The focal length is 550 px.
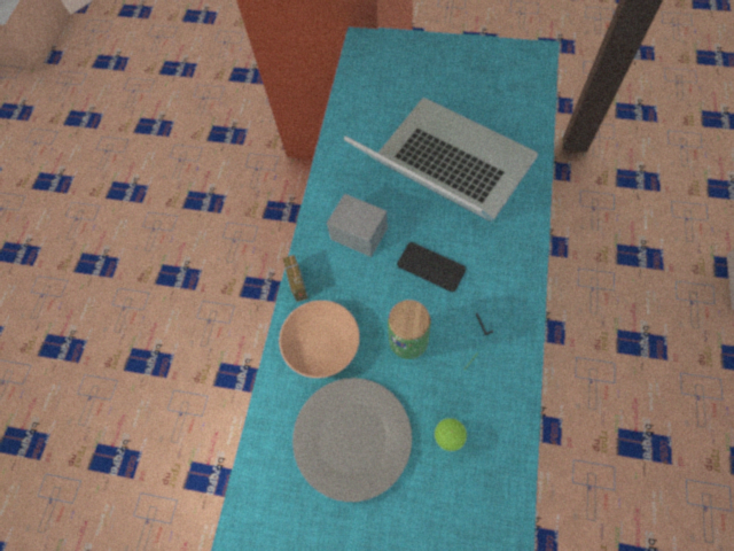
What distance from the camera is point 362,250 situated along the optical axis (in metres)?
1.315

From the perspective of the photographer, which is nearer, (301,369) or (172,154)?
(301,369)

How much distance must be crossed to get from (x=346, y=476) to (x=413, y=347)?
0.976 ft

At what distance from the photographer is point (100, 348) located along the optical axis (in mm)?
2030

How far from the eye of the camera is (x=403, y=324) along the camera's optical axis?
3.582 feet

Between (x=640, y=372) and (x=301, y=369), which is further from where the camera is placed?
(x=640, y=372)

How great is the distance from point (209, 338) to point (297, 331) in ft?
2.931

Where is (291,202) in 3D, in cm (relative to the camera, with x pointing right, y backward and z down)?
(-30.9, -224.1, -29.9)

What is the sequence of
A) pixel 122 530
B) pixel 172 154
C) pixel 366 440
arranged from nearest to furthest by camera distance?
pixel 366 440, pixel 122 530, pixel 172 154

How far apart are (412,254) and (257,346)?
908mm

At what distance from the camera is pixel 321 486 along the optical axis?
43.47 inches

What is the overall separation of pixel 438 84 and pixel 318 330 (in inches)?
30.90

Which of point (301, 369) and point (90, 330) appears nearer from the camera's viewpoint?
point (301, 369)

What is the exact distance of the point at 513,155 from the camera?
4.614ft

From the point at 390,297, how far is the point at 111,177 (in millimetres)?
1645

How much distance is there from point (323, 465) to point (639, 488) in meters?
1.158

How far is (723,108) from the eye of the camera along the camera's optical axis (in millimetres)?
2304

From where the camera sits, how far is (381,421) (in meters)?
1.159

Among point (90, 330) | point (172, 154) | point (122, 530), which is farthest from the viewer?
point (172, 154)

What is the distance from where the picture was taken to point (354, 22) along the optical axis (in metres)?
1.627

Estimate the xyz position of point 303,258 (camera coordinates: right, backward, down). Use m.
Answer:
(-0.156, -1.334, -0.041)

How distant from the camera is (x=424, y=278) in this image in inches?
50.58

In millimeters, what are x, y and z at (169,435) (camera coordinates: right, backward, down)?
(-683, -1883, 552)
